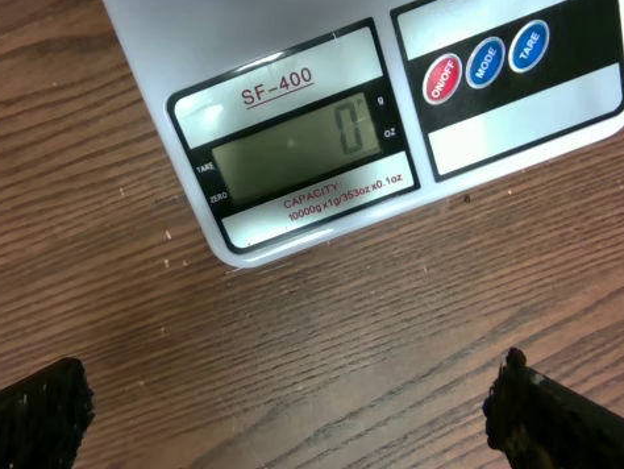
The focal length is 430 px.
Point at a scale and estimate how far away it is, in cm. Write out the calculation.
Pixel: (345, 106)
Endpoints: (158, 131), (616, 131)
Apparent span = 616 - 158 = 458 px
Physical span: about 15.2 cm
Distance = focal length * physical span / apparent span = 430 * 15.2 / 458 = 14.3 cm
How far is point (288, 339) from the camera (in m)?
0.169
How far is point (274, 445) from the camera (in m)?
0.178
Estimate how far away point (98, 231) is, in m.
0.159
